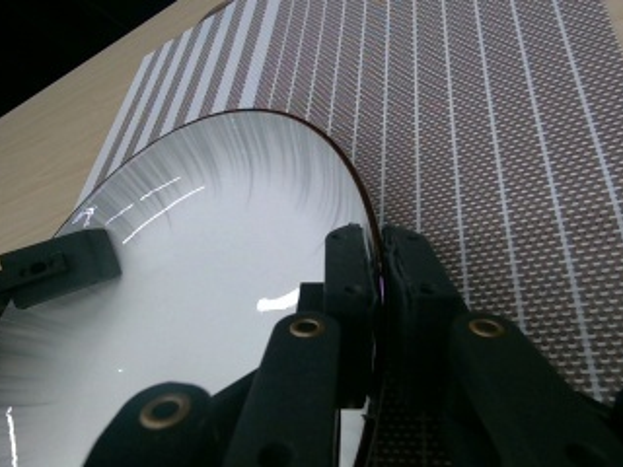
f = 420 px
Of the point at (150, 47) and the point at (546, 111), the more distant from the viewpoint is the point at (150, 47).
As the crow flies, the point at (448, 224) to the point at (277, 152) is 2.7 inches.
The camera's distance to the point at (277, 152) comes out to 6.1 inches.
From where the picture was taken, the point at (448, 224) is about 4.9 inches away.
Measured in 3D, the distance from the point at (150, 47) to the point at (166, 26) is 1.0 inches.
